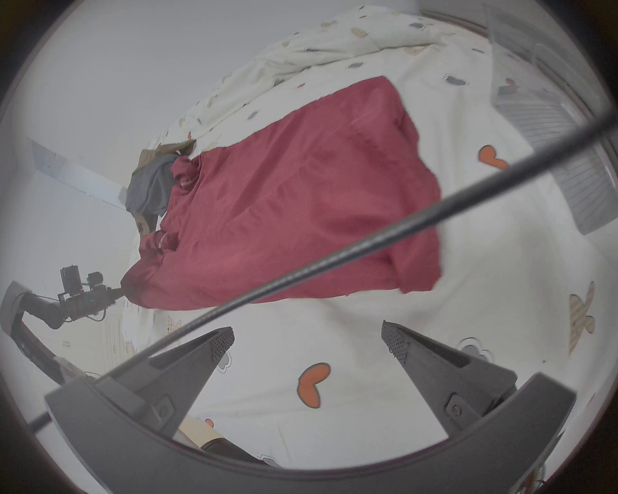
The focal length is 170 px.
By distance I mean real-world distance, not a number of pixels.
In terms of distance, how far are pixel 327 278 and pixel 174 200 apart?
1.714ft

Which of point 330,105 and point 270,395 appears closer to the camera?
point 270,395

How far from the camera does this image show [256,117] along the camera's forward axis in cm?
33.9

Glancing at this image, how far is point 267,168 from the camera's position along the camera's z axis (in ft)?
0.767

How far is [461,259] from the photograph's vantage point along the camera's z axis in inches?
4.06

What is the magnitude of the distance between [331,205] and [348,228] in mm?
31

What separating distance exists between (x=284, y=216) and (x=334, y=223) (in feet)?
0.201

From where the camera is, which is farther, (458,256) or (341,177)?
(341,177)

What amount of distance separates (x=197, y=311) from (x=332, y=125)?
35.5 cm

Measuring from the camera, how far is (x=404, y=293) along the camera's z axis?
11.6 centimetres

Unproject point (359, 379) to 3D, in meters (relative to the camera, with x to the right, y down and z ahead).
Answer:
(0.043, 0.112, 0.115)

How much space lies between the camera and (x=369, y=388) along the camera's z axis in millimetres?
108

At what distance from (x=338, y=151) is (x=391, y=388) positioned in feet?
0.794

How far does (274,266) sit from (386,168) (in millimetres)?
144

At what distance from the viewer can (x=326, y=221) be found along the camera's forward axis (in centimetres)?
15.7

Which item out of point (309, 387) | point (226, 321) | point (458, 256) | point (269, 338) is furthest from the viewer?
point (226, 321)

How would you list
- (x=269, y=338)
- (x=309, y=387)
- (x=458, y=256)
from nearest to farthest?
(x=458, y=256)
(x=309, y=387)
(x=269, y=338)

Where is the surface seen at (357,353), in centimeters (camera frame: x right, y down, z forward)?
(4.1, 8.9, 12.2)

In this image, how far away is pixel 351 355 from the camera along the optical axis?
12.4 centimetres

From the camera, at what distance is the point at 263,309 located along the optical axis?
17.6 centimetres

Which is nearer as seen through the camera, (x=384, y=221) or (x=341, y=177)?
(x=384, y=221)

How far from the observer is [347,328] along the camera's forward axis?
13.2 centimetres

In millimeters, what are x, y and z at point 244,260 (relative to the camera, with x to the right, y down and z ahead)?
(-72, 15, 180)
